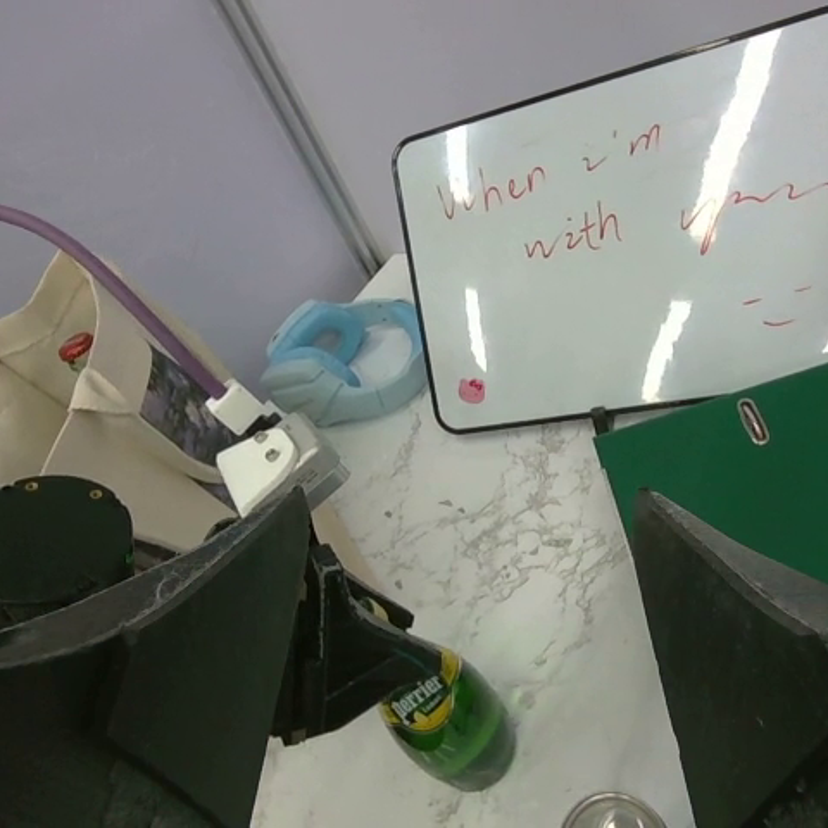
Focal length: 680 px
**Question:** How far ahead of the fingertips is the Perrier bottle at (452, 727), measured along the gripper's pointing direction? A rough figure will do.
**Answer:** Roughly 0.04 metres ahead of the tips.

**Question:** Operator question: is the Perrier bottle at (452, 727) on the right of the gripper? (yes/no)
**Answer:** No

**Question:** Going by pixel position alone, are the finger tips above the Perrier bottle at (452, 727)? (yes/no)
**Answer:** Yes.

